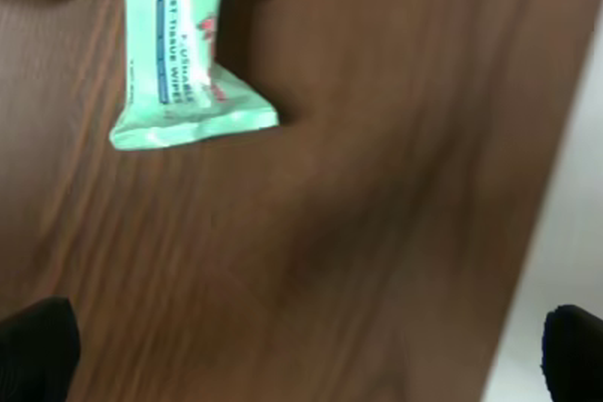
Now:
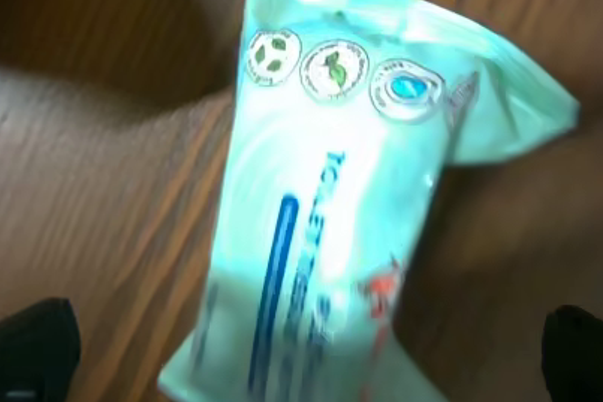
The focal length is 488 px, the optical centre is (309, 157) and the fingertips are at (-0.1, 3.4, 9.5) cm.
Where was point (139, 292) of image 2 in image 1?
[85, 104]
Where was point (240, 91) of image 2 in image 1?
out of view
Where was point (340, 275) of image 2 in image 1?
[188, 22]
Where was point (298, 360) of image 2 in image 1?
[178, 67]
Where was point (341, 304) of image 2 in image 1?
[191, 34]
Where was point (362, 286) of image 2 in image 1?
[198, 25]
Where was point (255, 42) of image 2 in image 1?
out of view
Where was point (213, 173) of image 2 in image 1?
[116, 24]
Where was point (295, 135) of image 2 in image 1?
out of view
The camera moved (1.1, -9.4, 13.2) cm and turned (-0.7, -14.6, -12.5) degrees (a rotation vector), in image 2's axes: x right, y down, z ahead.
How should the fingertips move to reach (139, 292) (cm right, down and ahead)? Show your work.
In image 1: (85, 104)
Lens distortion: small
Without the rotation = (85, 104) rotated by (0.7, 14.6, 12.5) degrees = (237, 71)
Parallax in y = 71 - 292 = -221 px
Pixels from centre = 71 - 157 = -86 px
Depth = (focal length × move down - pixels from centre × move ahead) / parallax = (488 × (-9.4) - (-86) × 13.2) / (-221) = (-4587.2 - (-1135.2)) / (-221) = -3452 / (-221) = 15.6 cm
Right of the camera = (x - centre x) × depth / focal length = (139 - 309) × 15.6 / 488 = -5.4 cm
Down from the camera = (y - centre y) × depth / focal length = (292 - 157) × 15.6 / 488 = 4.3 cm
Offset = (right, down, depth) - fingertips = (-5.4, 4.3, 15.6) - (-0.1, 3.4, 9.5) = (-5.3, 0.9, 6.1) cm
Would closing now pinch that exact spot? no
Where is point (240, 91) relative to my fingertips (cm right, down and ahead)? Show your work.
In image 1: out of view, so can't triangulate
Depth by eye ≈ 11.5 cm
Right of the camera = (x - centre x) × depth / focal length = (240 - 309) × 11.5 / 488 = -1.6 cm
Down from the camera = (y - centre y) × depth / focal length = (91 - 157) × 11.5 / 488 = -1.6 cm
Offset = (right, down, depth) - fingertips = (-1.6, -1.6, 11.5) - (-0.1, 3.4, 9.5) = (-1.5, -5.0, 2.0) cm
Would closing now pinch that exact spot? no
